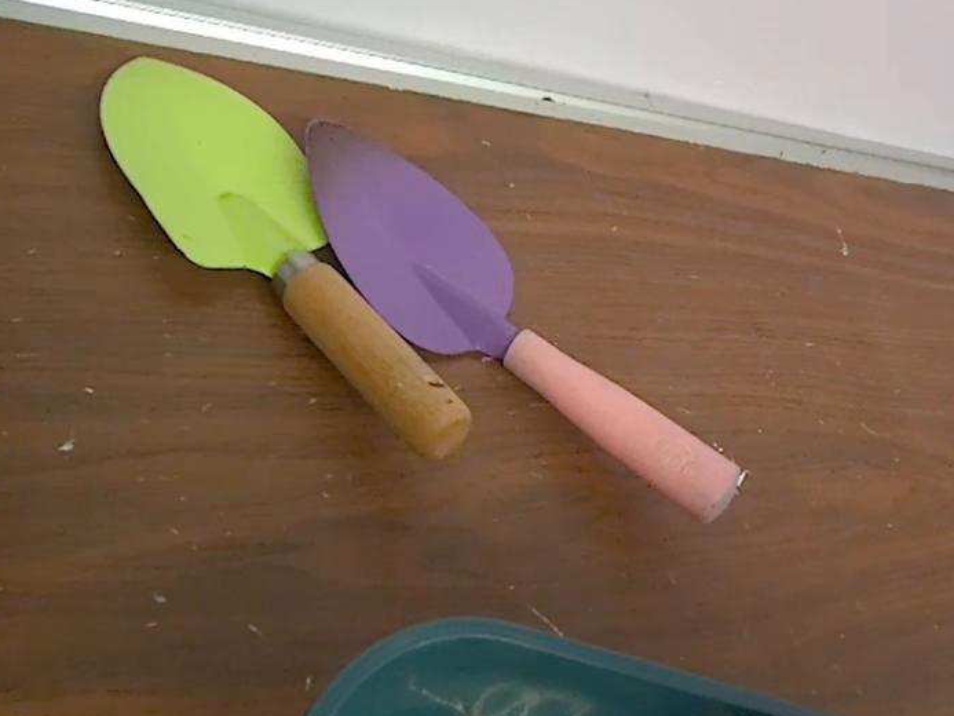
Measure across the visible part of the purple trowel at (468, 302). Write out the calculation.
Actual size: about 19.4 cm
Edges: (305, 145), (671, 499)
Size in pixels = sqrt((671 - 305)^2 + (499 - 145)^2) = 509 px
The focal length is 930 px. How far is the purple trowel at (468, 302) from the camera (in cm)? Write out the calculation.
Distance = focal length * actual size / size in pixels = 930 * 19.4 / 509 = 35.4 cm
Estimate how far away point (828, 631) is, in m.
0.397
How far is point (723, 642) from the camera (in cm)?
36.7
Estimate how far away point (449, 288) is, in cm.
37.5
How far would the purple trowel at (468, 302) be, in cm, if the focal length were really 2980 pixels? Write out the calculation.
Distance = focal length * actual size / size in pixels = 2980 * 19.4 / 509 = 113.6 cm
